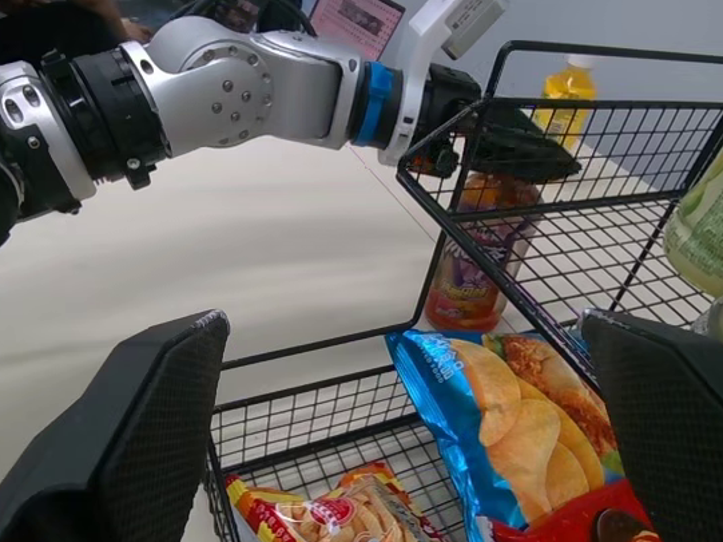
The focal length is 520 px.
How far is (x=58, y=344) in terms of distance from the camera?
323 millimetres

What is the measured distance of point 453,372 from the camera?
0.797ft

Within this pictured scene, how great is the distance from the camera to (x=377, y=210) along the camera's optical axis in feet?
1.637

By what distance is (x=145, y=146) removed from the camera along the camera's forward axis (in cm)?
25.0

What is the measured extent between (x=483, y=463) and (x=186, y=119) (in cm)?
21.2

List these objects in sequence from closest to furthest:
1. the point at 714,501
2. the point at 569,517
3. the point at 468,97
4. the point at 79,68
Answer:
the point at 714,501 < the point at 569,517 < the point at 79,68 < the point at 468,97

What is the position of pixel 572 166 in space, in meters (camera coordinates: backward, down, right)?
(-0.320, -0.064, 0.131)

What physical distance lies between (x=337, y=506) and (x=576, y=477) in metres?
0.100

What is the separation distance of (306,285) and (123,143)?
181 mm

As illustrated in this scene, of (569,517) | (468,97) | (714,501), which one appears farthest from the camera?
(468,97)

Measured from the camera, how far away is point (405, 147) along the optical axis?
0.981 feet

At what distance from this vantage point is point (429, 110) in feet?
0.964

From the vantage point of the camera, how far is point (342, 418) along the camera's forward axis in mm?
297

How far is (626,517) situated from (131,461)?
8.02 inches

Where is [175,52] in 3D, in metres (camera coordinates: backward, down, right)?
(-0.254, -0.106, -0.090)

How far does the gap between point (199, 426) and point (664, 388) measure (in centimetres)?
7.3

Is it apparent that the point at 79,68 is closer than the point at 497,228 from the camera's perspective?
Yes

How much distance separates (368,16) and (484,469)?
0.999 meters

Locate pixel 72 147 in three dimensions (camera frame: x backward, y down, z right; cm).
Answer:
(-23.5, -5.5, -13.0)

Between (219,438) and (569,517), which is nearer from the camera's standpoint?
(569,517)

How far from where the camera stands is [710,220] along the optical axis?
20.7 cm

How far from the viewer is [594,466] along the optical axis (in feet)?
0.712
